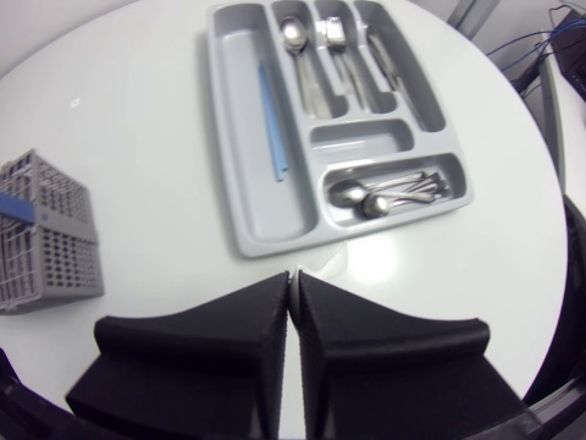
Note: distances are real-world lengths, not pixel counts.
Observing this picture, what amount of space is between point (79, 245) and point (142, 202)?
94mm

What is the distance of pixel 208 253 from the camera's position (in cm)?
29.1

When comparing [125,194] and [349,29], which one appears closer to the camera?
[125,194]

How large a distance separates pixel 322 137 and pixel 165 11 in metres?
0.41

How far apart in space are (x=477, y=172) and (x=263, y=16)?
390 millimetres

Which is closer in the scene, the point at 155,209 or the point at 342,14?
the point at 155,209

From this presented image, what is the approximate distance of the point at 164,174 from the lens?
0.31m

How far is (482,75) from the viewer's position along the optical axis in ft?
1.28

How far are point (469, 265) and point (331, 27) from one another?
15.81 inches

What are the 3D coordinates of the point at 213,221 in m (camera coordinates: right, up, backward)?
(-0.088, -0.003, -0.299)

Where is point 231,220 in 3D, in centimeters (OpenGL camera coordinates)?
(-6.8, -0.1, -30.1)

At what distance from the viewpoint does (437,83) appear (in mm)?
370

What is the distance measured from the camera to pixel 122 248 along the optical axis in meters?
0.28

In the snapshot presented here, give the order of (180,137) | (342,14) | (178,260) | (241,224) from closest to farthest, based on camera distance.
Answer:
(241,224) → (178,260) → (180,137) → (342,14)

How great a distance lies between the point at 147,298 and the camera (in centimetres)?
27.5

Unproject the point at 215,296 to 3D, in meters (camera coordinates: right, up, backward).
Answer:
(-0.083, -0.082, -0.282)

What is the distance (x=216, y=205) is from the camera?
303 mm

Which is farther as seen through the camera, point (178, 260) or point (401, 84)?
point (401, 84)

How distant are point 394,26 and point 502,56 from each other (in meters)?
0.85

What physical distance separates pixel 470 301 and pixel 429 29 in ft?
1.63

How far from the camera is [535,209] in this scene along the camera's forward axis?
0.33 metres

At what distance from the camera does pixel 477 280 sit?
0.993 ft

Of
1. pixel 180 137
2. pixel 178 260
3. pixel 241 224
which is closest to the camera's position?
pixel 241 224
